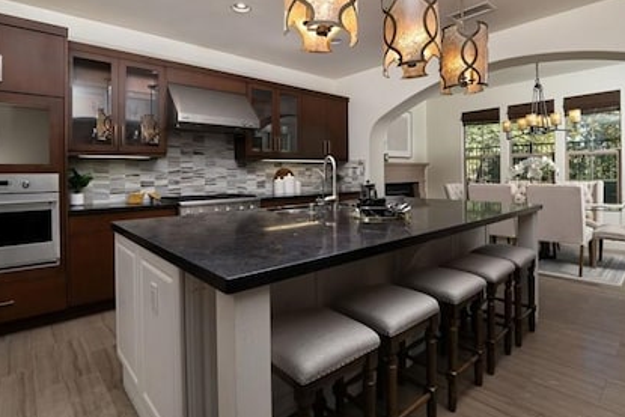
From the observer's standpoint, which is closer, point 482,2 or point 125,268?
point 125,268

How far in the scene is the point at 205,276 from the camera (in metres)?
0.97

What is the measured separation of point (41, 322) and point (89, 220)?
2.68 feet

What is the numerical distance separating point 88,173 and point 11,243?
3.03ft

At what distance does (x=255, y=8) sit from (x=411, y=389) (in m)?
3.02

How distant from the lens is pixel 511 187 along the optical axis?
13.9 feet

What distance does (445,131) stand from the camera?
703 cm

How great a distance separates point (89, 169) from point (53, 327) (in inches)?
53.7

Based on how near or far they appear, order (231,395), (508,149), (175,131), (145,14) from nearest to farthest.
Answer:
(231,395) < (145,14) < (175,131) < (508,149)

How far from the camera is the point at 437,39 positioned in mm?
1725

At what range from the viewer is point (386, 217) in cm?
185

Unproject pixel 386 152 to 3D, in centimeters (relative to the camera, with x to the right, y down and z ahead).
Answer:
(147, -114, 658)

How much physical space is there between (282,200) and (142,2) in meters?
2.36

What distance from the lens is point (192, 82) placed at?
3.47 meters

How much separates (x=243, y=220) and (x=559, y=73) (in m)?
5.86

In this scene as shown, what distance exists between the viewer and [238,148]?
13.4 feet

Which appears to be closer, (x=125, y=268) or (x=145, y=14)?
(x=125, y=268)

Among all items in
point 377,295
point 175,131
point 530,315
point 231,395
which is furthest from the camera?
point 175,131

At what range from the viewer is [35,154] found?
272 centimetres

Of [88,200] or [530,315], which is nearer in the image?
[530,315]

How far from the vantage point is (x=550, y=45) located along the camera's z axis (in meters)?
2.90

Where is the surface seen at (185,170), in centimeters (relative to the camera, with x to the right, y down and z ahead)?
(-138, -45, 384)

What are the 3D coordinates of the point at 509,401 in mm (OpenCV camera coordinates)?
(1001, 950, 1802)
